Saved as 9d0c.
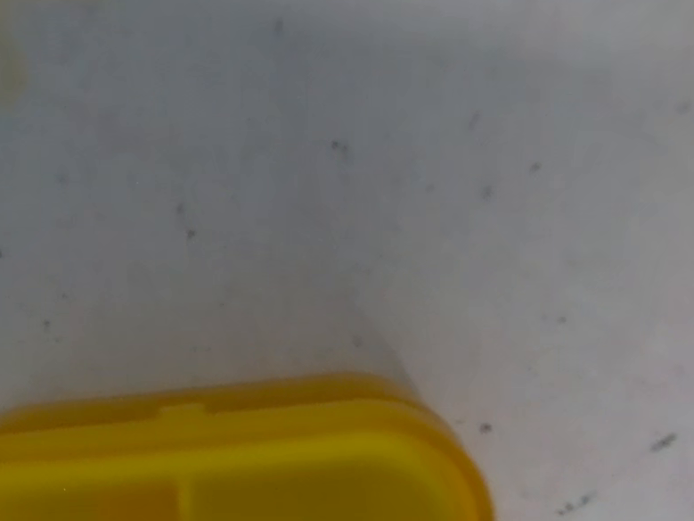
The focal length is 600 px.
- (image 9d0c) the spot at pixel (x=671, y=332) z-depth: 3.5 in.
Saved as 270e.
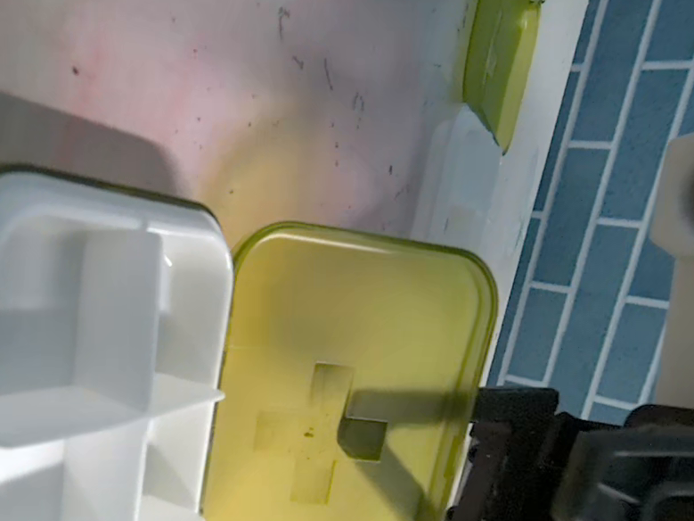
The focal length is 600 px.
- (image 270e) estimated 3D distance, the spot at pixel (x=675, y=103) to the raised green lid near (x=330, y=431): 24.2 in.
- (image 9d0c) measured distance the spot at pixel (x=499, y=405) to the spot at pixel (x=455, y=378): 0.3 in.
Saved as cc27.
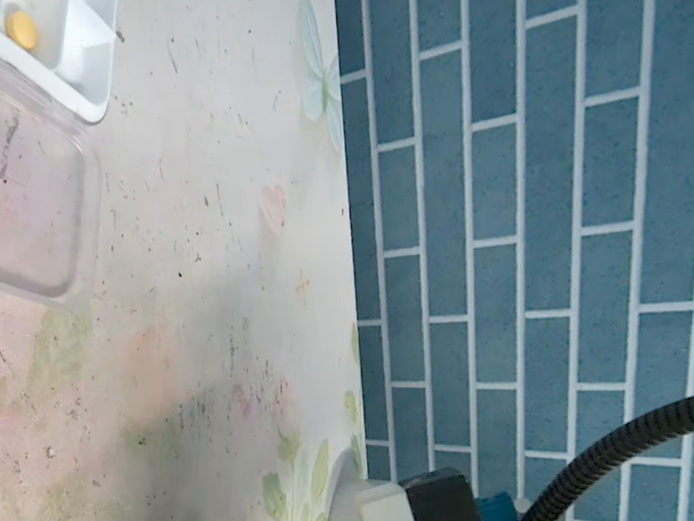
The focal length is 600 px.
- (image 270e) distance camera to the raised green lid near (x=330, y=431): 5.7 in.
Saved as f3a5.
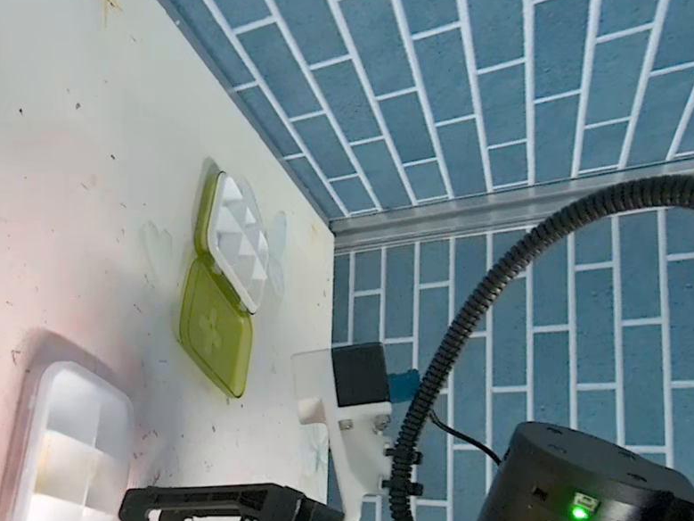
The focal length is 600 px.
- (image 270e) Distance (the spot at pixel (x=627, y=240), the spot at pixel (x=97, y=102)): 25.3 in.
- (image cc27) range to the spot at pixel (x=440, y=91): 24.1 in.
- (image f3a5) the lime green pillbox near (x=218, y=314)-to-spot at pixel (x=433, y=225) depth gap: 14.7 in.
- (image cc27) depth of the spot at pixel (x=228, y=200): 14.5 in.
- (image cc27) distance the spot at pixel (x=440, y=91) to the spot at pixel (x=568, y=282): 7.7 in.
